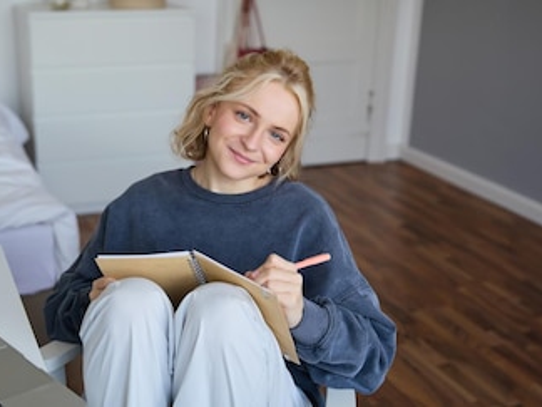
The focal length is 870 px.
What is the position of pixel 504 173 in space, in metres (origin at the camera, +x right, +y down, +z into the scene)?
(0.99, -0.13, 3.85)

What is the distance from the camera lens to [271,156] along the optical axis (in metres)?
1.46

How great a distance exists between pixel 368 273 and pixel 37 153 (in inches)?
54.1

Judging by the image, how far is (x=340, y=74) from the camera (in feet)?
14.2

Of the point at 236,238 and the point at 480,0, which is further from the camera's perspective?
the point at 480,0

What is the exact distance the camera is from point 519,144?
3746 millimetres

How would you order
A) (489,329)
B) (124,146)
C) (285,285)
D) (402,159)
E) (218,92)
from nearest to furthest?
(285,285)
(218,92)
(489,329)
(124,146)
(402,159)

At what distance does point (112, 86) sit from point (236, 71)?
2.04 m

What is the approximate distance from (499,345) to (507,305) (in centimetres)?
30

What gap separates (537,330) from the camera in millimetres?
2736

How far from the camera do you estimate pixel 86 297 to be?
1.41m

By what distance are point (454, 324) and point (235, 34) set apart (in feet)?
6.04

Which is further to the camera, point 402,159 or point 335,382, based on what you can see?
point 402,159

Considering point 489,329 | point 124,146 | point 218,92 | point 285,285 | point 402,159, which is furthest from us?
point 402,159

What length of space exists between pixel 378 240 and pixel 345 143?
1.13 metres

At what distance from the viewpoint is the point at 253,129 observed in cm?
146

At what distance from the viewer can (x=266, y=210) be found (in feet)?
4.87

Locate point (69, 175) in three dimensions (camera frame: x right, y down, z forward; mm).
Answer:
(-811, -115, 3460)

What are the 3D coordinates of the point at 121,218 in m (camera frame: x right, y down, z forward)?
(-0.26, 0.03, 1.52)

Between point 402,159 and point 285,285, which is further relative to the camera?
point 402,159

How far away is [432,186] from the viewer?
412 centimetres

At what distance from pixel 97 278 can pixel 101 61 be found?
6.78ft

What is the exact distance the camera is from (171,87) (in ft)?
11.6
